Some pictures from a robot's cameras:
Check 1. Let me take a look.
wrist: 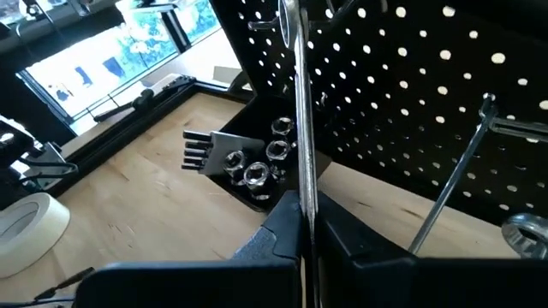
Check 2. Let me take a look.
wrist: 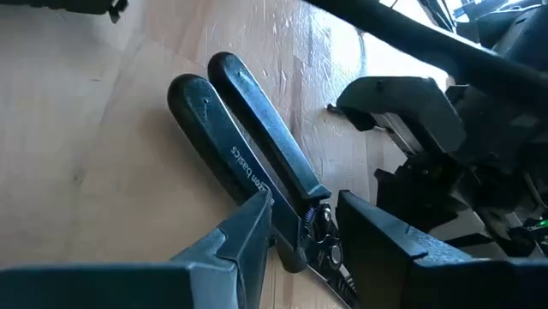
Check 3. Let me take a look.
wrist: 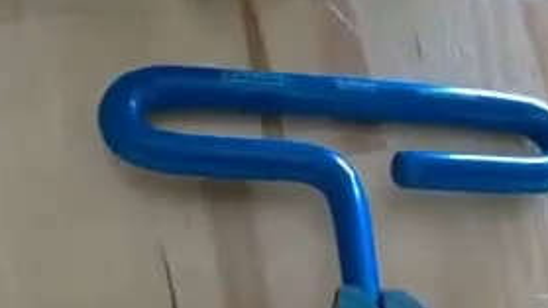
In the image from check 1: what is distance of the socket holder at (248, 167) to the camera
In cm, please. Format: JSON {"answer_cm": 22.9}
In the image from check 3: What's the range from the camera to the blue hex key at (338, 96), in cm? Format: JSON {"answer_cm": 14.2}
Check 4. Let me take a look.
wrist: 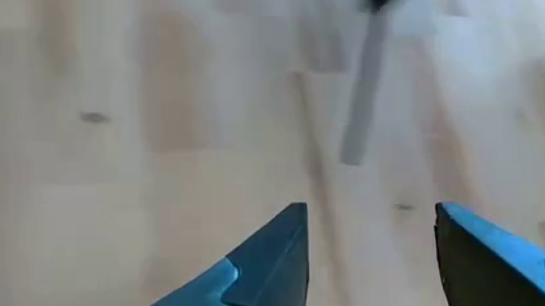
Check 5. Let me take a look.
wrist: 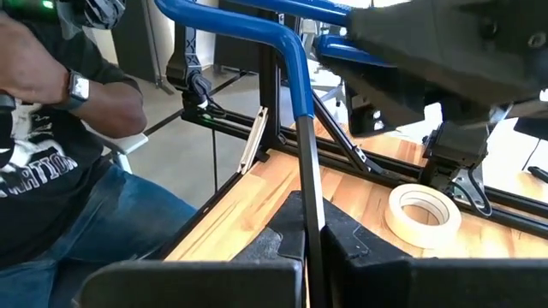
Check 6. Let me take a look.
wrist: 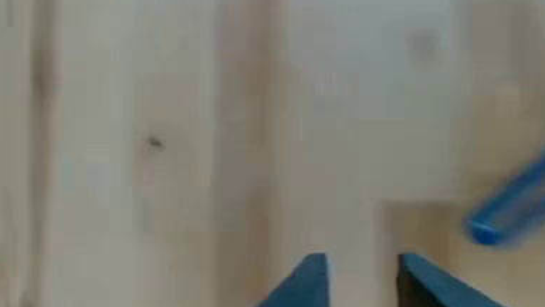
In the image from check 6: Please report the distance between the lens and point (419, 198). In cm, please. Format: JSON {"answer_cm": 24.5}
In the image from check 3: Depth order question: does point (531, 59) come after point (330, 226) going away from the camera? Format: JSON {"answer": true}
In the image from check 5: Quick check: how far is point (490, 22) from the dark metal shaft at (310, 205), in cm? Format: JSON {"answer_cm": 12.1}
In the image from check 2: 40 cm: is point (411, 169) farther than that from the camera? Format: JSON {"answer": false}
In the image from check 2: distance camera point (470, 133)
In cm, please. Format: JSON {"answer_cm": 14.5}
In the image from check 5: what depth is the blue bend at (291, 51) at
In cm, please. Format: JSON {"answer_cm": 10.1}
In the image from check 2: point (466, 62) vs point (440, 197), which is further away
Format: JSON {"answer": "point (440, 197)"}
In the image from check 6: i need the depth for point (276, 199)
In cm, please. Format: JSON {"answer_cm": 24.0}
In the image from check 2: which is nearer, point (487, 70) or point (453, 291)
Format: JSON {"answer": "point (453, 291)"}
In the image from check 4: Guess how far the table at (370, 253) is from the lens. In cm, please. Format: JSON {"answer_cm": 24.1}
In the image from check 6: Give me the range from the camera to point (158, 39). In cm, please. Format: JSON {"answer_cm": 24.6}
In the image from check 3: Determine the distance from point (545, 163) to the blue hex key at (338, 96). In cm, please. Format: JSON {"answer_cm": 4.9}
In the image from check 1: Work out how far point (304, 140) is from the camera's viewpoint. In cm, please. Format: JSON {"answer_cm": 9.5}
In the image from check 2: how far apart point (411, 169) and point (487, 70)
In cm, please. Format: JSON {"answer_cm": 6.4}
